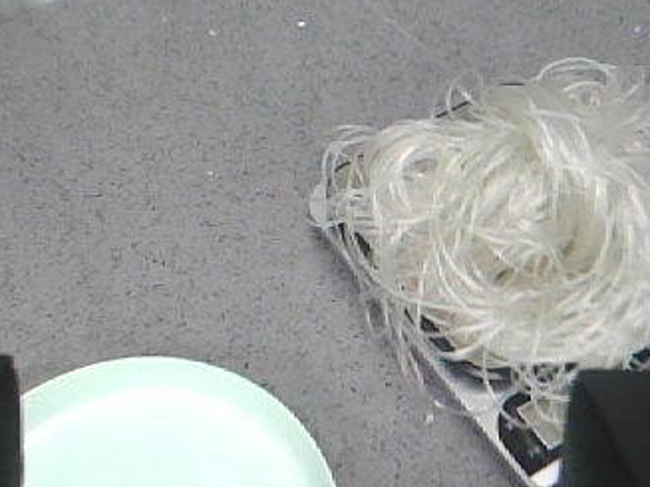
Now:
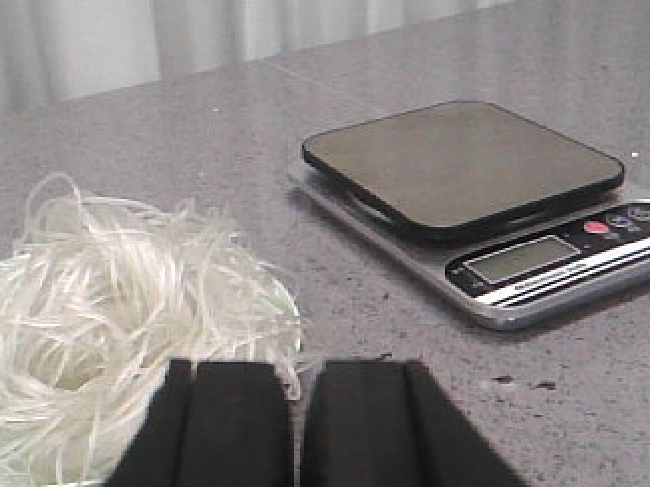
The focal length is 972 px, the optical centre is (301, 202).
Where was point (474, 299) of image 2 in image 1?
[528, 473]
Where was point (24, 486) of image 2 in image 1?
out of view
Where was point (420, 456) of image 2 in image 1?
on the gripper
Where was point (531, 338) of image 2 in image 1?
out of view
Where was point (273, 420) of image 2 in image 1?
on the gripper
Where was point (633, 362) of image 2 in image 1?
out of view
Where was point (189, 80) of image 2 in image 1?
out of view
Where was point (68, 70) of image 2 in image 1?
out of view
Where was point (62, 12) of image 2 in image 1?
out of view
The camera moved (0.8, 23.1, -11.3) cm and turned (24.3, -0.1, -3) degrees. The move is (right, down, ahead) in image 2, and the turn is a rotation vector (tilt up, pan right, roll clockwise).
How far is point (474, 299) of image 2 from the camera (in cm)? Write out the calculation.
Match in image 1: (528, 473)
Lens distortion: small
Corrected for the turn = (528, 473) rotated by (-24.3, 0.1, 3) degrees = (558, 1031)
Parallax in y = 1031 − 299 = 732 px
Pixels from centre = 1031 − 202 = 829 px
Depth = (focal length × move down − pixels from centre × move ahead) ÷ parallax = (972 × 23.1 − 829 × (-11.3)) ÷ 732 = (22453.2 − (-9367.7)) ÷ 732 = 31820.9 ÷ 732 = 43.5 cm
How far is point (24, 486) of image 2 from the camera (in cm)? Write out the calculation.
Match in image 1: out of view, so can't triangulate
Estimated depth ≈ 34.0 cm
